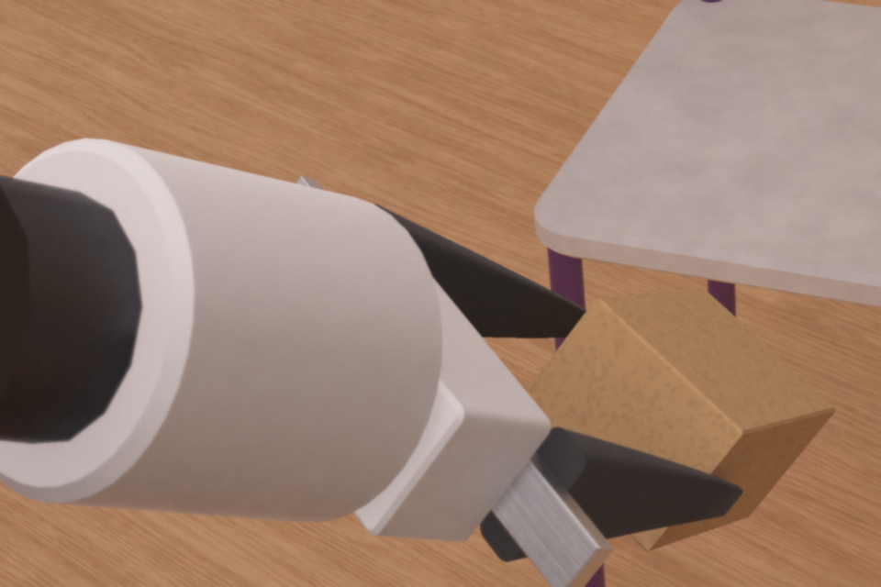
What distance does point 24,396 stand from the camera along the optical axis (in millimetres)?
447

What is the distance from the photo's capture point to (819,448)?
2.339 m

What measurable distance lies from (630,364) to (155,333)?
0.183 metres

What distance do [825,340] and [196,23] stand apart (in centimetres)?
111.1

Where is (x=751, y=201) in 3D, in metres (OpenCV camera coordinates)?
(0.247, -0.073, 1.877)

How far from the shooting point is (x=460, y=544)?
2.271 m

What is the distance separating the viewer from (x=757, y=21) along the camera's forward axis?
211.7 centimetres

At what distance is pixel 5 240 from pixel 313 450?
9.7cm

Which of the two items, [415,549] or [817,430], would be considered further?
[415,549]

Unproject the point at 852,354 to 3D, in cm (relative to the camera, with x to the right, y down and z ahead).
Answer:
(42.9, 6.4, 246.0)

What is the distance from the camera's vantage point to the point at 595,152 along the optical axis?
6.428 feet

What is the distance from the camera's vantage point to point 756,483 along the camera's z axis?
25.35 inches

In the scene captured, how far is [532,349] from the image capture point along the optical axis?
251.9 cm

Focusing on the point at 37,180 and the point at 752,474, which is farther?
the point at 752,474

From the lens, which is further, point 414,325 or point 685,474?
point 685,474

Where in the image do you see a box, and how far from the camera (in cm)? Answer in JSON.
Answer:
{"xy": [683, 394], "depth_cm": 60.0}

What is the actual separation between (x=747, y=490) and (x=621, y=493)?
0.300 ft

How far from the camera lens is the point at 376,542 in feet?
7.496
